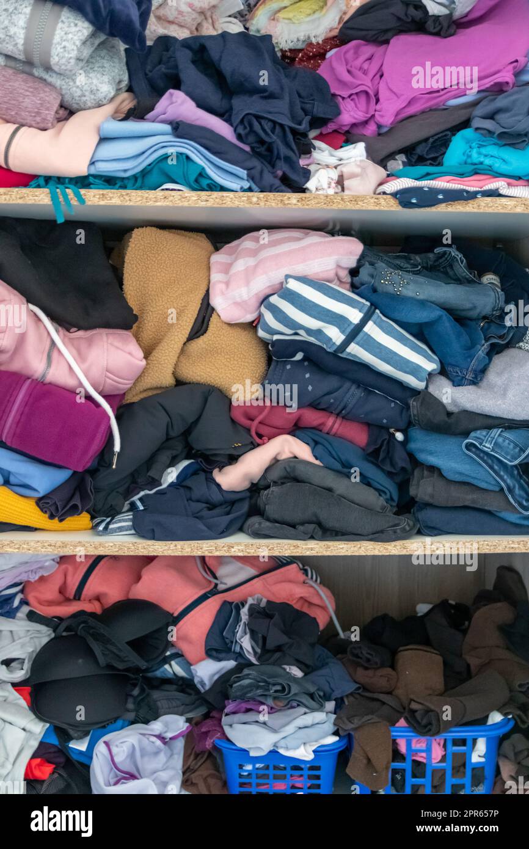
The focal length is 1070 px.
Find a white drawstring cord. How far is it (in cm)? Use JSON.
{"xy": [82, 380], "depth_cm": 127.9}
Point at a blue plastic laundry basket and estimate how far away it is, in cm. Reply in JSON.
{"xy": [451, 747], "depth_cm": 141.2}
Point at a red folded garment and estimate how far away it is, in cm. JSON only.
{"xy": [295, 420], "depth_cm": 138.5}
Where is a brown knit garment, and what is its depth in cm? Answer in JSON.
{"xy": [176, 311], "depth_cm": 135.1}
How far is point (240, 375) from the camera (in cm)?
137.4
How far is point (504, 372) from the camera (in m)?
1.35
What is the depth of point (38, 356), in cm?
127.7
